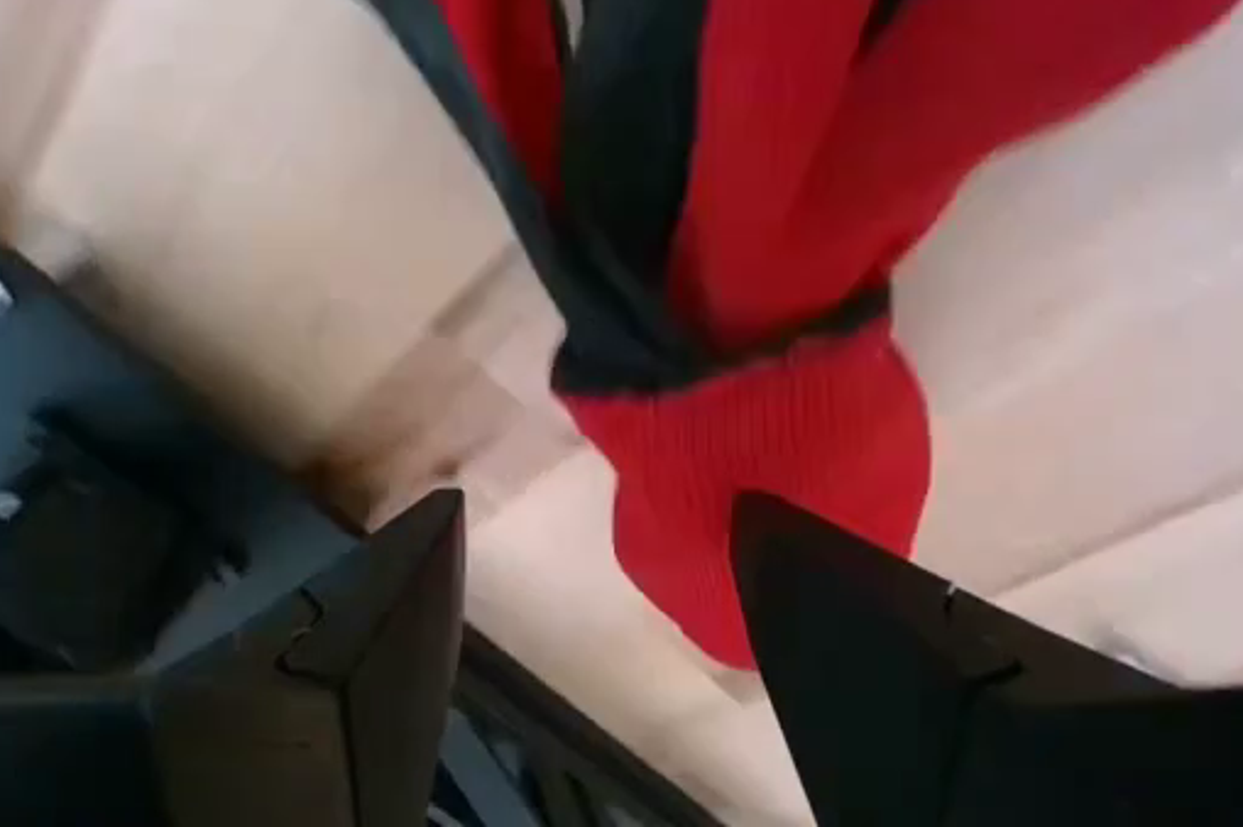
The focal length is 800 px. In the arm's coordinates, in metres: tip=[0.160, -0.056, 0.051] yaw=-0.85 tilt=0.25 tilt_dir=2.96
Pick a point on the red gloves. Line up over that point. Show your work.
Red gloves: pixel (723, 216)
Going straight down, the gripper lands at: (616, 477)
Error right in the image: about 0.012 m
Error up in the image: about 0.043 m
Image right, in the arm's axes = (cos(yaw), sin(yaw)) = (cos(-0.85), sin(-0.85)) = (0.660, -0.751)
Image up, in the arm's axes = (-sin(yaw), cos(yaw)) = (0.751, 0.660)
Move = error right * image right + error up * image up = 0.012 * (0.660, -0.751) + 0.043 * (0.751, 0.660) = (0.040, 0.019) m
Target = tip + move = (0.160, -0.056) + (0.040, 0.019) = (0.200, -0.037) m
Length of the move = sqrt(0.040^2 + 0.019^2) = 0.044 m
Already lined up (within 0.02 m)? 0.044 >= 0.02, so no
